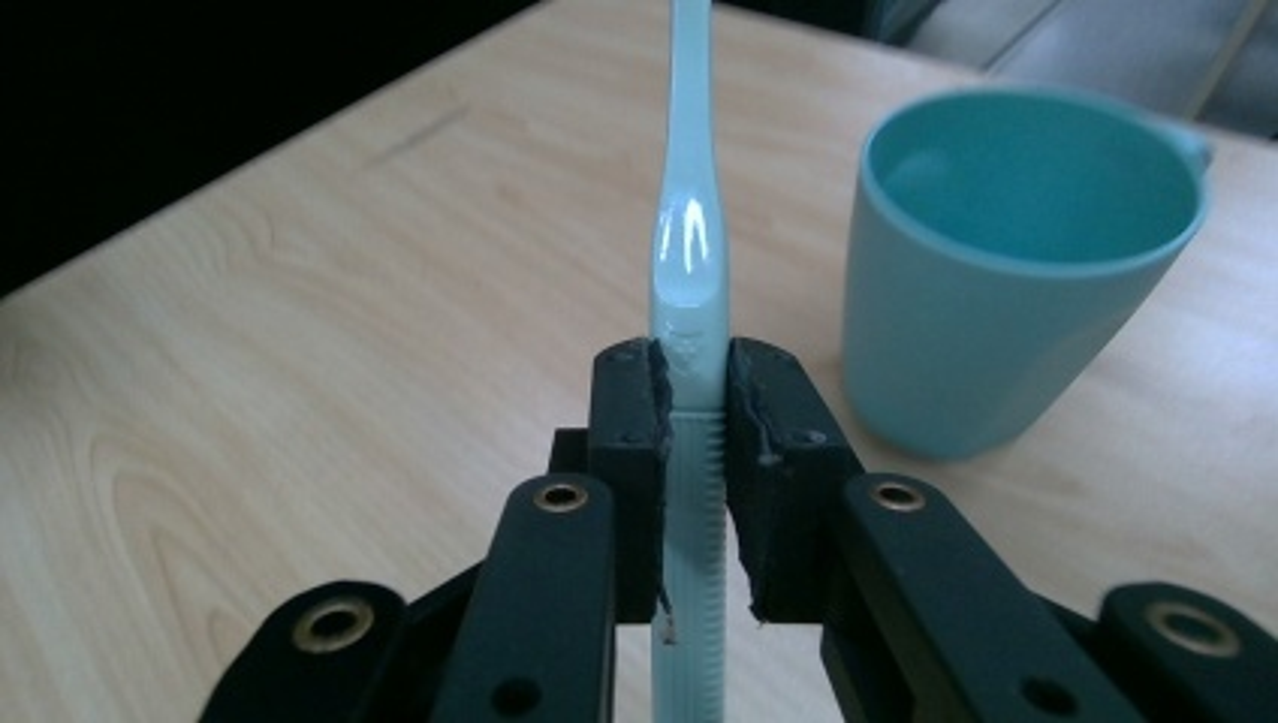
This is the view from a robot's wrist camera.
approx. length of the teal cup = 113 mm
distance camera to the teal cup = 220 mm
the toothbrush camera range = 95 mm
